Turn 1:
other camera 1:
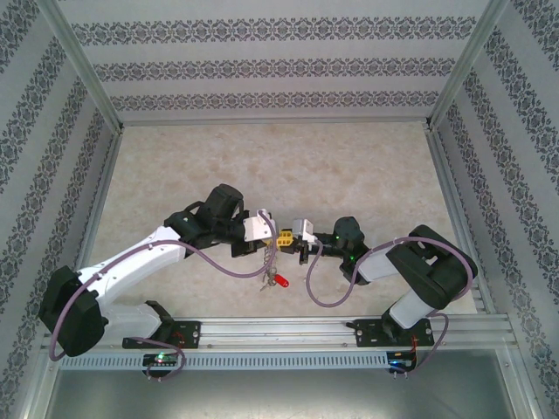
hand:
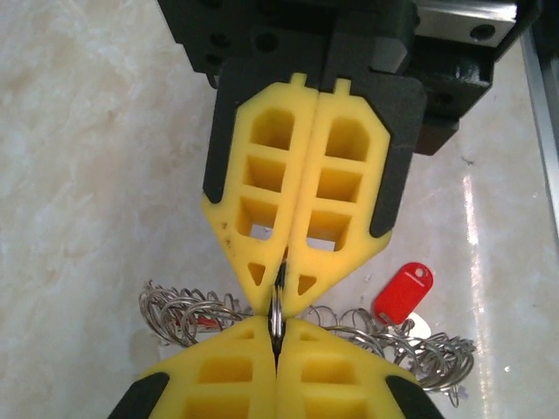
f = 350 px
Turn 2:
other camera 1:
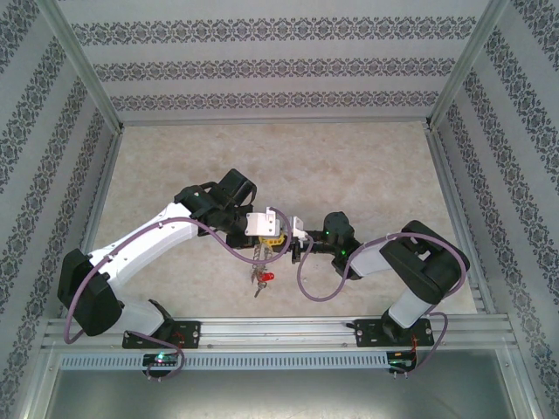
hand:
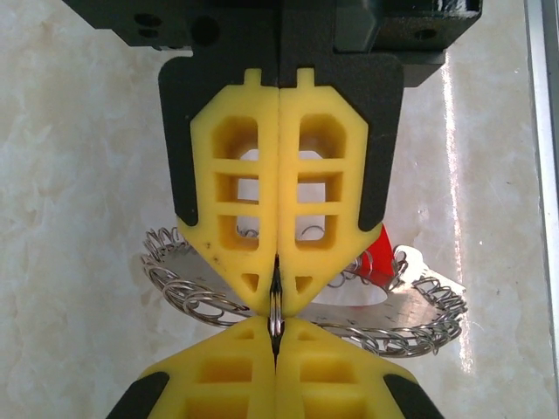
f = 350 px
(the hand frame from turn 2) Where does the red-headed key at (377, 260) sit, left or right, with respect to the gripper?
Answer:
Right.
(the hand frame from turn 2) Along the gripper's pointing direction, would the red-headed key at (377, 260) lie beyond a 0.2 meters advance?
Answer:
No.
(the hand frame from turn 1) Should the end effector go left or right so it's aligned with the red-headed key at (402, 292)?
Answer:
Right.
